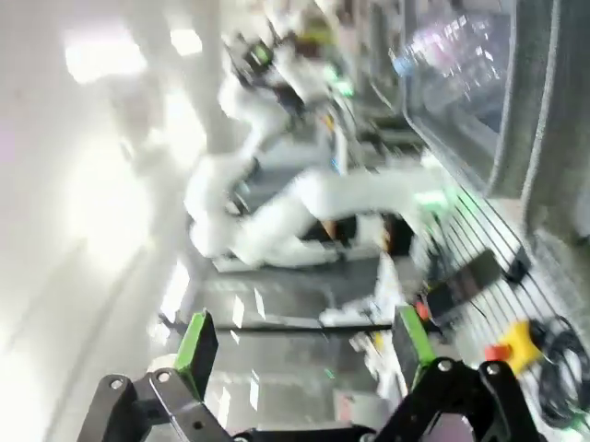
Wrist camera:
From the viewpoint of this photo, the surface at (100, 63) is 201.6 centimeters away.
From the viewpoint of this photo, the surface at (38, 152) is 151.7 centimeters away.
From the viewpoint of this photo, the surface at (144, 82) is 267.9 centimeters away.
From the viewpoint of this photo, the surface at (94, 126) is 204.4 centimeters away.
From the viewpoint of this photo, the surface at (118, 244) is 236.0 centimeters away.
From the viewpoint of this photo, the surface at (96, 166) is 208.9 centimeters away.
